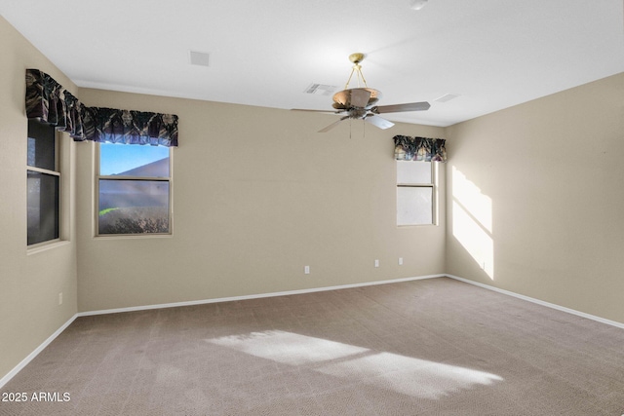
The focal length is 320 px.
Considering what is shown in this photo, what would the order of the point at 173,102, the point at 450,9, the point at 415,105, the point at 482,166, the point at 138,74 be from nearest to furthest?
the point at 450,9, the point at 415,105, the point at 138,74, the point at 173,102, the point at 482,166

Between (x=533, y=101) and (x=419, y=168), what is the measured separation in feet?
6.41

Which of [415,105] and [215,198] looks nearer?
[415,105]

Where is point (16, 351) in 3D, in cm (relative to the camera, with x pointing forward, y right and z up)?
(258, -240, -116)

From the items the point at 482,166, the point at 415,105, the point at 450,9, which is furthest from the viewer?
the point at 482,166

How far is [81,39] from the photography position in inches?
110

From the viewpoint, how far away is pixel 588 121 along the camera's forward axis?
3.78 m

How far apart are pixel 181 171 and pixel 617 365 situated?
16.2 feet

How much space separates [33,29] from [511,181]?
5756mm

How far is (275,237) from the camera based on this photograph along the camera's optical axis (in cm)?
470

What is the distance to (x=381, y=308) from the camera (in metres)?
4.13

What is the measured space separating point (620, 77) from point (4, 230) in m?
6.07

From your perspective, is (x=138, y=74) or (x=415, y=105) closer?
(x=415, y=105)

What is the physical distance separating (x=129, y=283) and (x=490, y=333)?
4262mm

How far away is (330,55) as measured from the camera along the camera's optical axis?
10.1ft

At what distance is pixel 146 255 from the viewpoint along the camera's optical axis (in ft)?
13.4

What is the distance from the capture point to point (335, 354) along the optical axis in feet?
9.50

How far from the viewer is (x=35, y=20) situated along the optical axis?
99.0 inches

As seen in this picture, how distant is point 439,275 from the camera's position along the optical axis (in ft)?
19.1

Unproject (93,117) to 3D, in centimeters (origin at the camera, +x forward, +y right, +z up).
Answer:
(379, -261, 108)

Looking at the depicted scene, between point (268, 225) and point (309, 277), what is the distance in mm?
1034

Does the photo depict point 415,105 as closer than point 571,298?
Yes

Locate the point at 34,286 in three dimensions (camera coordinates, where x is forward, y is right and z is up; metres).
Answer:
(2.89, -2.52, -0.72)
